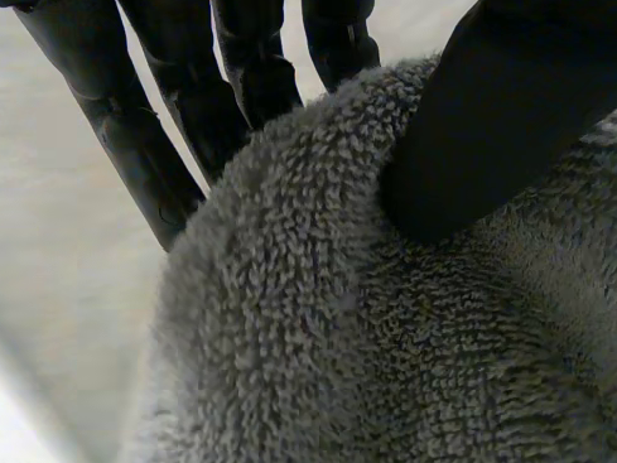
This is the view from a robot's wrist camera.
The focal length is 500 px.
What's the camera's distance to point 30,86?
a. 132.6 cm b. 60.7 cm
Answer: b
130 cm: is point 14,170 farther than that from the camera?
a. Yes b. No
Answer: b
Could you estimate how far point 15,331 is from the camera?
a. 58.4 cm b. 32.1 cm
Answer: a
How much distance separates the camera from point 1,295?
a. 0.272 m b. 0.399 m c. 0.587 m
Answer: c
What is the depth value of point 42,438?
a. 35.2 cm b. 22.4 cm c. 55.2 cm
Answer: c
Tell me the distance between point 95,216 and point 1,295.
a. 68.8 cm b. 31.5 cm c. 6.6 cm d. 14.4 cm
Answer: d
